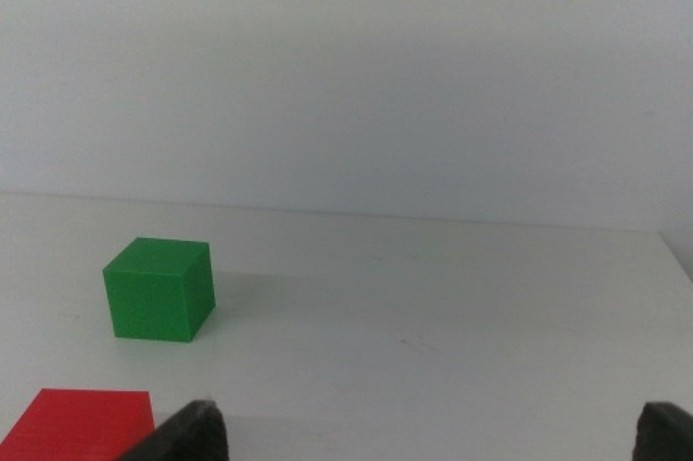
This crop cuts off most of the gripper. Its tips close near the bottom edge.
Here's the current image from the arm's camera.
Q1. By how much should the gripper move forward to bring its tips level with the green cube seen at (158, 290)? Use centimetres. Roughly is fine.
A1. 29

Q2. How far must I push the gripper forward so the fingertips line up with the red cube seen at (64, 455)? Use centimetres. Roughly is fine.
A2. 13

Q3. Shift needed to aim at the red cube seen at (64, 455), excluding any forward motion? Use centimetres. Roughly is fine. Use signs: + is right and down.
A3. -14, 9

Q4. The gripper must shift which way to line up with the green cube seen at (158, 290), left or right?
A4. left

